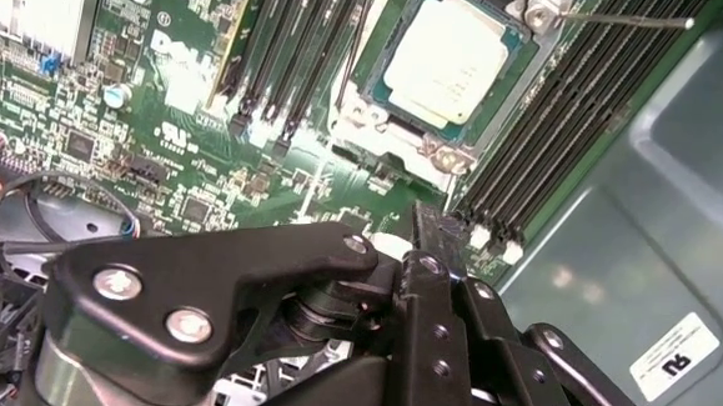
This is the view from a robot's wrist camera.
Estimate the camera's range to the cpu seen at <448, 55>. around 20.4cm
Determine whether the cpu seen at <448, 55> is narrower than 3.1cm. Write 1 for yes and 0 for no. 0
